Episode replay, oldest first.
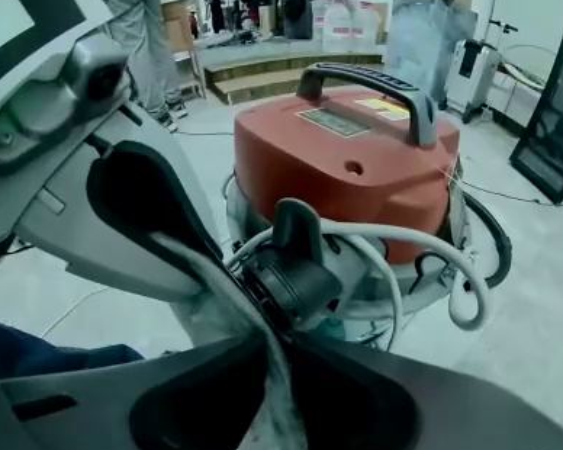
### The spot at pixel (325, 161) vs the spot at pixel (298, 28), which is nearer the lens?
Should be the spot at pixel (325, 161).

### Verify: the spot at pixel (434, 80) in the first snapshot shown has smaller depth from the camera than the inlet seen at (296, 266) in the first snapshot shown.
no

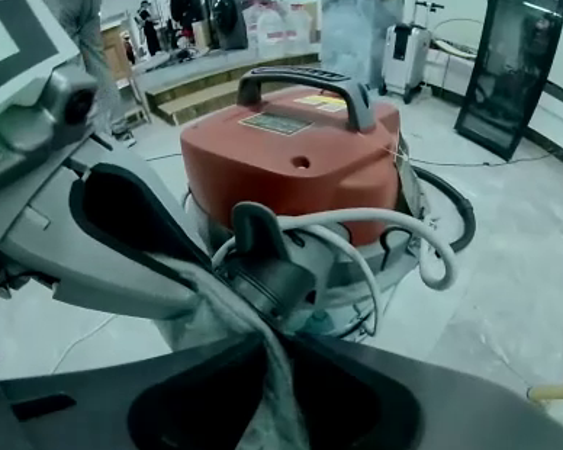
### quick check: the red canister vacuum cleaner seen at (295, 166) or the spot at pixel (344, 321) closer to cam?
The red canister vacuum cleaner seen at (295, 166) is nearer the lens.

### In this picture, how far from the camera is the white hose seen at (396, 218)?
Somewhere near 110mm.

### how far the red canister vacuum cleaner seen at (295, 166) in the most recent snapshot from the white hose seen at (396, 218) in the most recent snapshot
approx 70mm

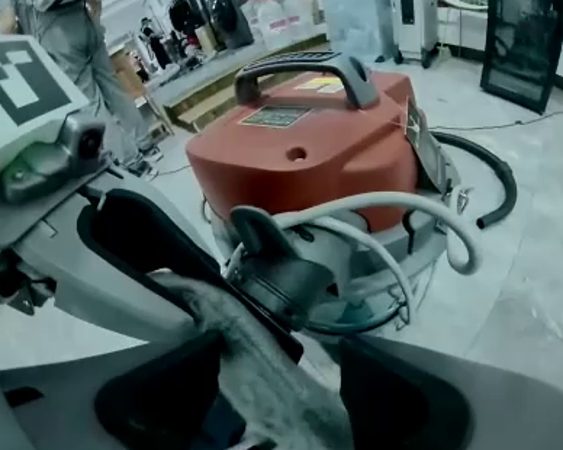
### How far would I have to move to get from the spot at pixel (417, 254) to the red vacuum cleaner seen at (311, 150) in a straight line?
They're about 133mm apart.

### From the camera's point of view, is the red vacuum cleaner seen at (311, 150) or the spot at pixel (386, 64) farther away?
The spot at pixel (386, 64).

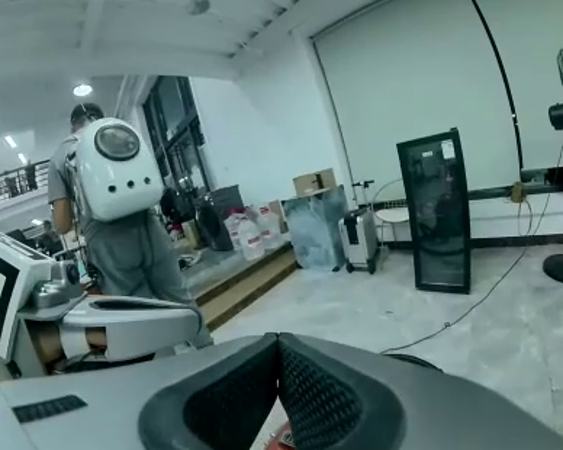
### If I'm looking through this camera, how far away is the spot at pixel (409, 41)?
Close to 1620mm.

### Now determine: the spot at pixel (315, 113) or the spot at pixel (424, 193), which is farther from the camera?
The spot at pixel (315, 113) is farther.

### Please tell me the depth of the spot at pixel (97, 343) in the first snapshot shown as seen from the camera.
About 448mm.

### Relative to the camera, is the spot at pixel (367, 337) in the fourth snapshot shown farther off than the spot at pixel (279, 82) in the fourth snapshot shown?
no

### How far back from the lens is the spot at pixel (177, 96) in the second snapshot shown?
The camera is 1509mm from the spot at pixel (177, 96) in the second snapshot shown.

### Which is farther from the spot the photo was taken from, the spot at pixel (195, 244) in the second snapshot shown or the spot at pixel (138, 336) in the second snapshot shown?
The spot at pixel (138, 336) in the second snapshot shown, I'd say.

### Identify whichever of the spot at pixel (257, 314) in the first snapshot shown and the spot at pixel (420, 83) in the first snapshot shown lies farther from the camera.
The spot at pixel (420, 83) in the first snapshot shown is more distant.

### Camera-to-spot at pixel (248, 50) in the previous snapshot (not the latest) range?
Approximately 1949mm.

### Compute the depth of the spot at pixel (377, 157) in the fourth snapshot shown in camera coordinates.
About 2277mm.

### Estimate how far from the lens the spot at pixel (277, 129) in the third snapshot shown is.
Looks like 157mm.

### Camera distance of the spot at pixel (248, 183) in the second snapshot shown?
141mm from the camera.

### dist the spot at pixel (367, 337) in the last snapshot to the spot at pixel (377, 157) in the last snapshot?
roughly 1884mm

